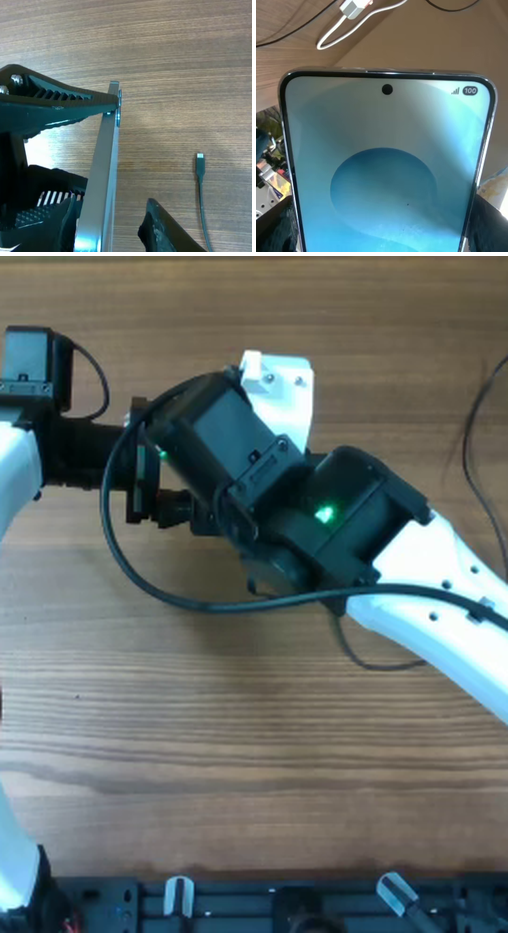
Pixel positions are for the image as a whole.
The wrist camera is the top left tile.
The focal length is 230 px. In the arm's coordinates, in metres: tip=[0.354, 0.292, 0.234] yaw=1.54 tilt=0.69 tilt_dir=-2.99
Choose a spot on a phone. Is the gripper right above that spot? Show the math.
Phone: at (101, 168)
Where the gripper would land: (109, 208)
Gap right in the image ≈ -0.004 m
Gap up in the image ≈ 0.017 m
Image right, in the arm's axes = (cos(yaw), sin(yaw)) = (cos(1.54), sin(1.54)) = (0.031, 1.000)
Image up, in the arm's axes = (-sin(yaw), cos(yaw)) = (-1.000, 0.031)
Move = gap right × image right + gap up × image up = -0.004 × (0.031, 1.000) + 0.017 × (-1.000, 0.031) = (-0.017, -0.003) m
Goal = tip + move = (0.354, 0.292) + (-0.017, -0.003) = (0.337, 0.289) m
Distance to move = √((-0.017)² + (-0.003)²) = 0.017 m
Lined up (within 0.02 m)? 0.017 < 0.02, so yes
